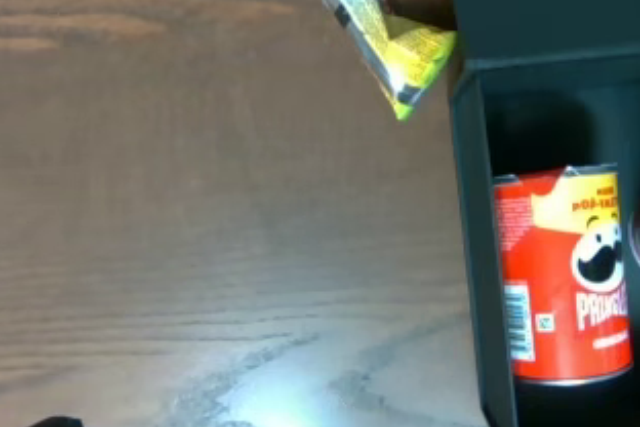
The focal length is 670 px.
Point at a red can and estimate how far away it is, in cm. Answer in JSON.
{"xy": [558, 206], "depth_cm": 30.8}
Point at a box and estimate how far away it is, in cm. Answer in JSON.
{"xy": [626, 25], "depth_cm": 29.5}
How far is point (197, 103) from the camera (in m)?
0.373
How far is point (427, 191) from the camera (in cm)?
37.8
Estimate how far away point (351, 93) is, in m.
0.375
